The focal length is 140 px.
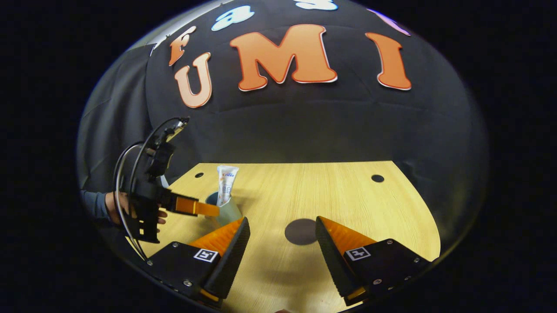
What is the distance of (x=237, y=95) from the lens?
0.446 m

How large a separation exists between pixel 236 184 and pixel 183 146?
0.469 meters

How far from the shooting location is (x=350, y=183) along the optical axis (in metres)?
0.411

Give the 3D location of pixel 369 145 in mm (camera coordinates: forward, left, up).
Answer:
(452, -345, 63)

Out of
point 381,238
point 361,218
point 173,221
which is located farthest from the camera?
point 173,221

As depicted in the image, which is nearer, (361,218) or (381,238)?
(381,238)

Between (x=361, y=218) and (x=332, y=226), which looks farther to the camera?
(x=361, y=218)

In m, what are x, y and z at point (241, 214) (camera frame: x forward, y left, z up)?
(0.369, 0.111, -0.179)

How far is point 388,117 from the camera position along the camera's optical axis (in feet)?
1.178

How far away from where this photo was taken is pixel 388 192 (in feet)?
1.049

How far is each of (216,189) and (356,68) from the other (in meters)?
0.686

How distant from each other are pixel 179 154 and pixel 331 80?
32.98 inches

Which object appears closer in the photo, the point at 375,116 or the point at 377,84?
the point at 377,84

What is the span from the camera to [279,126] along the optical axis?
0.495m

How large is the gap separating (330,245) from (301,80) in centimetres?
46.0

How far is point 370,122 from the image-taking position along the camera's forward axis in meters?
0.396

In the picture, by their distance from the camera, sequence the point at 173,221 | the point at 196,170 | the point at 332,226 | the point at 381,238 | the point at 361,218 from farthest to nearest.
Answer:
the point at 196,170, the point at 173,221, the point at 361,218, the point at 381,238, the point at 332,226

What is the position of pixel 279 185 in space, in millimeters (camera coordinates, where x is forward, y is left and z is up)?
(472, 2, -99)

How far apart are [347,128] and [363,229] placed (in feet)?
1.201

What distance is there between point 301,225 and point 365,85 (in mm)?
507

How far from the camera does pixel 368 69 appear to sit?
0.281 m

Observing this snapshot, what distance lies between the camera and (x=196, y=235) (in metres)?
0.291

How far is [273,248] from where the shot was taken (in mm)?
254
